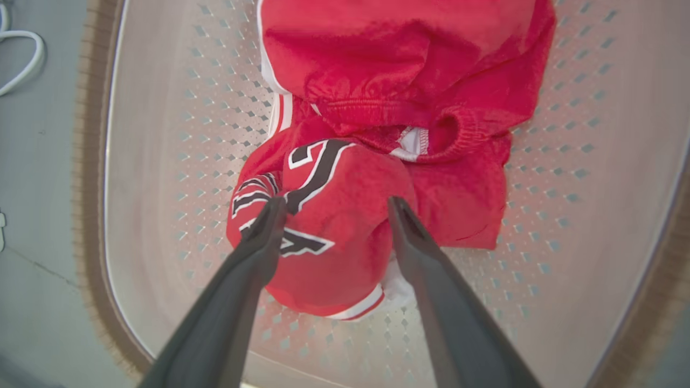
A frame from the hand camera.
From the camera's viewpoint, the closer of the spot at [129, 353] and the spot at [160, 156] is the spot at [129, 353].
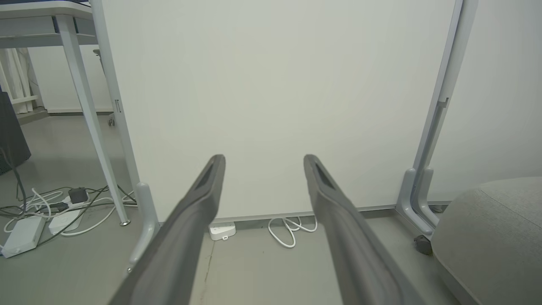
From the camera's viewpoint, the closer of the spot at [303, 292] and the spot at [71, 113] is the spot at [303, 292].
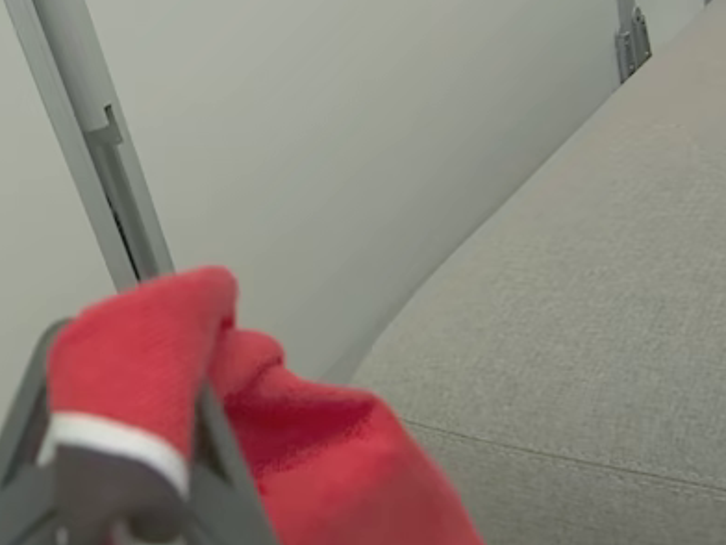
From the camera's viewpoint, the closer of the spot at [617, 392] and the spot at [482, 308] is the spot at [617, 392].
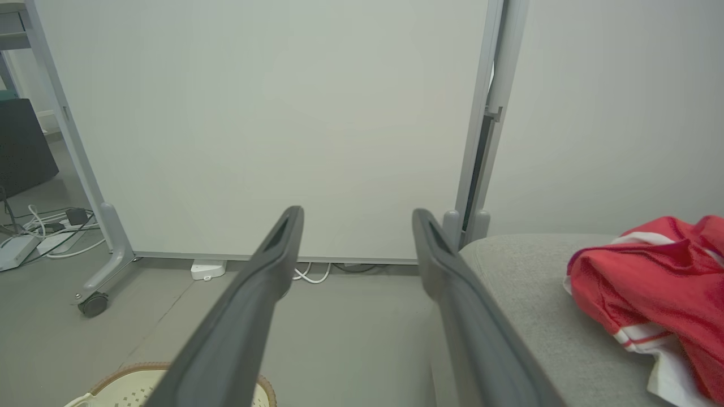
From the camera's viewpoint, the closer of the spot at [386, 122] and the seat at [526, 288] is the seat at [526, 288].
